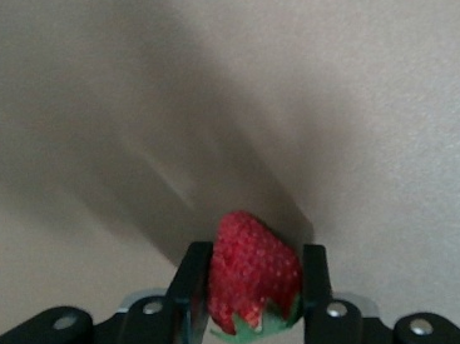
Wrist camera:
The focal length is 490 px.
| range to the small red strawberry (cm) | 14 |
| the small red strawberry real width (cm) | 3 |
